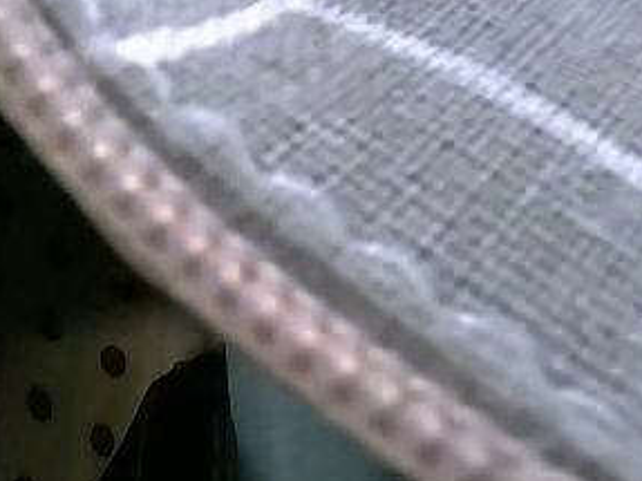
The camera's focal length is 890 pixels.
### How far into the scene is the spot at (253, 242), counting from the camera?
5.4 cm

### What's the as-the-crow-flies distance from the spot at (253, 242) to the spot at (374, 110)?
1.4 cm

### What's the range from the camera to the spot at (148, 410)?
7.2 cm

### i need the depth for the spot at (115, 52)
5.5 cm

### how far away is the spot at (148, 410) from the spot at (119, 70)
3.0 cm

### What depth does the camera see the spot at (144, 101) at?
5.4 cm

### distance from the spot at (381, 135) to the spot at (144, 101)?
1.7 cm

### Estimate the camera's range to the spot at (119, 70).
5.5 cm

